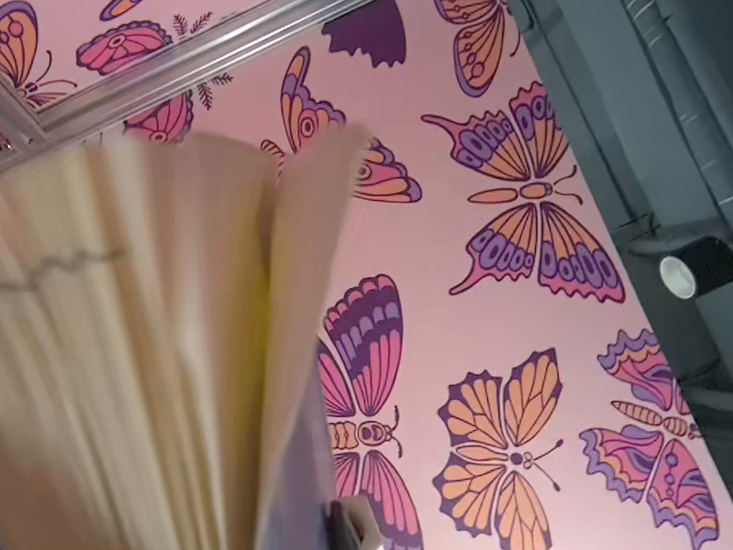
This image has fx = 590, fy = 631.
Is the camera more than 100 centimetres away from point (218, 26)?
No
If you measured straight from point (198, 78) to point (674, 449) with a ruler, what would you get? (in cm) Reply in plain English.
Measured in 3D, the distance from point (198, 78) to point (674, 449) is 63.0 centimetres.
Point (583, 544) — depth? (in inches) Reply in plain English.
The distance from the camera to point (583, 544) is 26.6 inches.
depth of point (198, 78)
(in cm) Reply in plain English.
From the viewpoint of this photo, point (198, 78) is 64.2 centimetres away.
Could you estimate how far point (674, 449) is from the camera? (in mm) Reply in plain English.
Seen from the camera, point (674, 449) lies at a depth of 708 millimetres.
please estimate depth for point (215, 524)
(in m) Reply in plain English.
The camera sees point (215, 524) at a depth of 0.071 metres.
